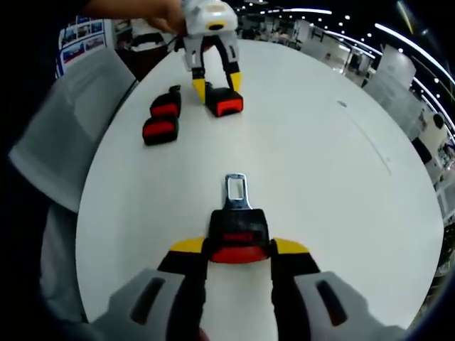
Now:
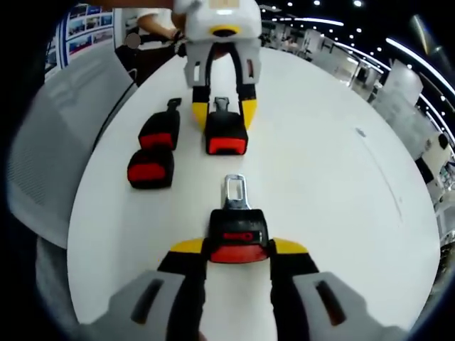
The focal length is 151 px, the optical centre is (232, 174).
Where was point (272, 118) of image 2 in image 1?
[257, 94]
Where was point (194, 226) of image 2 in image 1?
[195, 165]
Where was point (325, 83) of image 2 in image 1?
[313, 68]
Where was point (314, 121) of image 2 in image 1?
[296, 95]
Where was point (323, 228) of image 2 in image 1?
[305, 168]
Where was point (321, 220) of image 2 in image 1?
[302, 162]
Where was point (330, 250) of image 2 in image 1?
[315, 186]
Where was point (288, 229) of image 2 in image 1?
[273, 165]
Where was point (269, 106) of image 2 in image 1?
[255, 85]
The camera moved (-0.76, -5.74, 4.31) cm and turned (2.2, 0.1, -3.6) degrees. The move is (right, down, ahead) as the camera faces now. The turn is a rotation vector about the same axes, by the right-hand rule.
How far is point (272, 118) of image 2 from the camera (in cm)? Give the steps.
Match in image 1: (257, 94)
Lens distortion: too large to triangulate
Depth ≈ 25.3 cm
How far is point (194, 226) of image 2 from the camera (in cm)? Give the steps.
Match in image 1: (195, 165)
Lens distortion: too large to triangulate
Depth ≈ 13.5 cm
